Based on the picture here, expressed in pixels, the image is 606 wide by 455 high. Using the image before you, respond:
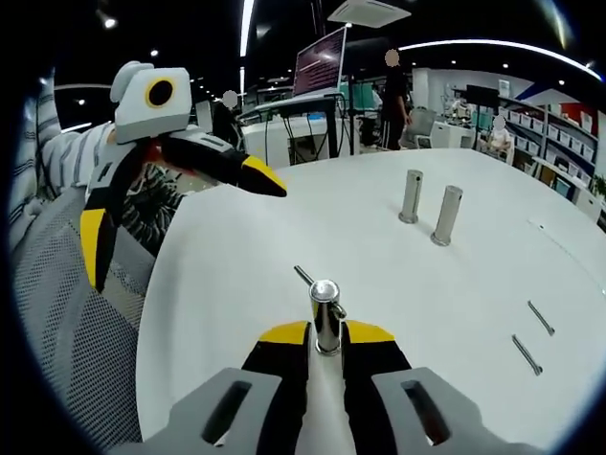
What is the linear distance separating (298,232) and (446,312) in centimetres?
17.6

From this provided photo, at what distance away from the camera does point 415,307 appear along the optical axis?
13.1 centimetres

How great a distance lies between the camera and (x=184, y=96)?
0.129 metres

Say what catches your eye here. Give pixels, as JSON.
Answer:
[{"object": "cotter pin", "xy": [305, 277]}]

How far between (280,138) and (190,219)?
166.5 cm

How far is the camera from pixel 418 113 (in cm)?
185.3

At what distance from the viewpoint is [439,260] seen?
16.7 centimetres

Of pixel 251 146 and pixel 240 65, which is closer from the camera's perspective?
pixel 251 146

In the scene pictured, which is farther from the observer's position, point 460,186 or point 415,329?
point 460,186

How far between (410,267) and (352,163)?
1.124 ft

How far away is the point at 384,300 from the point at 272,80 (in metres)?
5.746

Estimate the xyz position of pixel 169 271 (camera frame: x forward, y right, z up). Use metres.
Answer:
(0.201, -0.160, -0.051)

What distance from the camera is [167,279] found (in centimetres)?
19.0

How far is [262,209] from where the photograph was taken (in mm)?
299

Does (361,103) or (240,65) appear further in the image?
(240,65)

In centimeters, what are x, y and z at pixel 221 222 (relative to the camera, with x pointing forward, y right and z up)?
(28.0, -11.9, 0.7)

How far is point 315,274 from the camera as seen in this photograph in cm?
17.8

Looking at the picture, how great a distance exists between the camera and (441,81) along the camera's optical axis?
11.121ft
